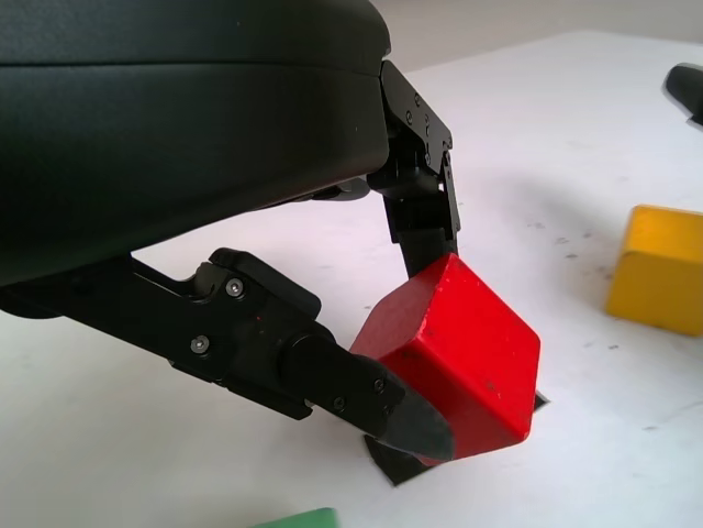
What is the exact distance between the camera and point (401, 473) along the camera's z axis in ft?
0.584

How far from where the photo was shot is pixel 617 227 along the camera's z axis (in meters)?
0.293

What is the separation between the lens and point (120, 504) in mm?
177

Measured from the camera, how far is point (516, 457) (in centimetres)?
18.1

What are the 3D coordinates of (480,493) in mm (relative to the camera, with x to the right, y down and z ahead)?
(52, 94, 172)

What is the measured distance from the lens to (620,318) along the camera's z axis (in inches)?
9.19

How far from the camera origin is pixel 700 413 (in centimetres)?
18.5

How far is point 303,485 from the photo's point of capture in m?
0.175

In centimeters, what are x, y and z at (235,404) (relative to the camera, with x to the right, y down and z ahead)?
(-5.5, 6.9, 20.4)

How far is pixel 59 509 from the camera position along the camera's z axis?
177mm

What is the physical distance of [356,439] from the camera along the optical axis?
0.627 ft
